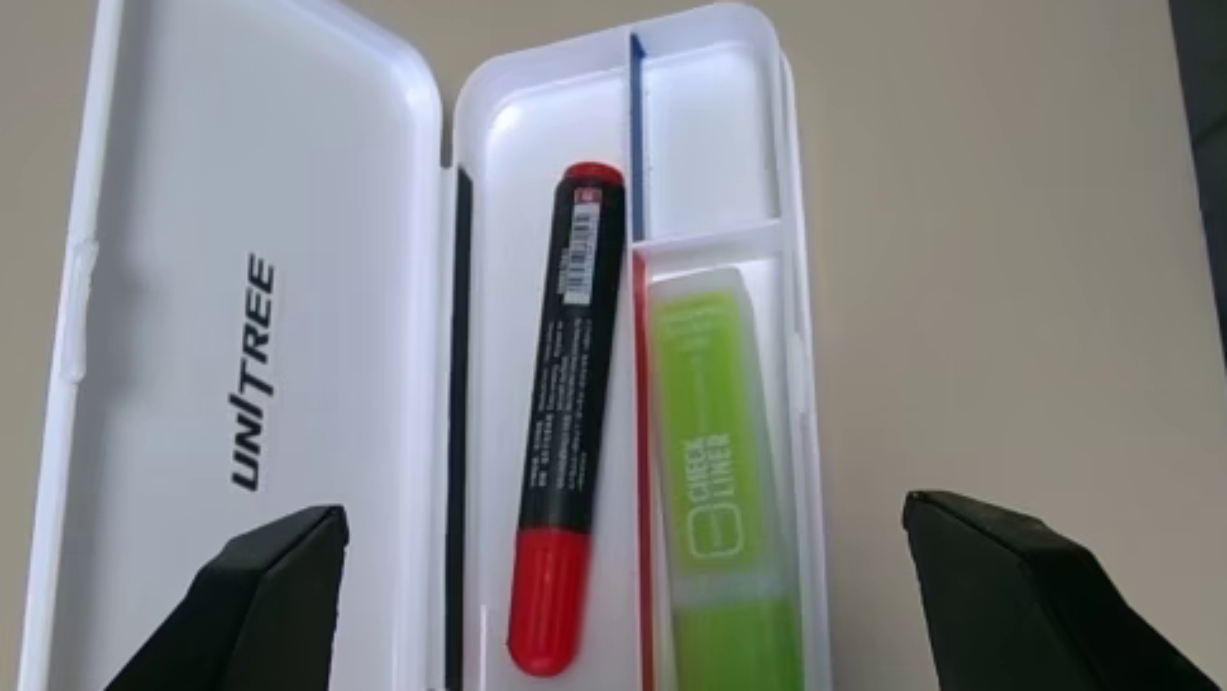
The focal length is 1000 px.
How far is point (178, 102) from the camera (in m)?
0.21
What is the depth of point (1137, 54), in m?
0.23
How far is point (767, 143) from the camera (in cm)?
24.9
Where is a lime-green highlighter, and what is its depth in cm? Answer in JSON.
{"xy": [727, 507], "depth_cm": 22.5}
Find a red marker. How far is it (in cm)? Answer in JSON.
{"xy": [570, 418], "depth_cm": 23.5}
